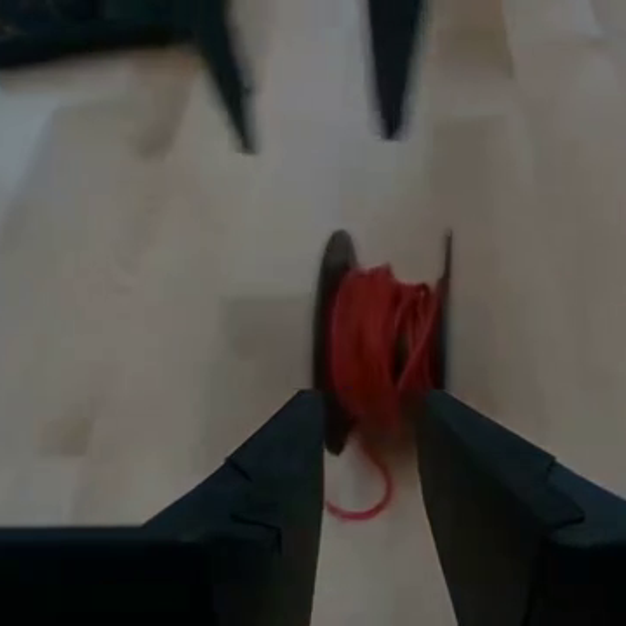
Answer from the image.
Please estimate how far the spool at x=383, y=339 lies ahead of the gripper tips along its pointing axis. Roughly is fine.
I'd say 5cm.
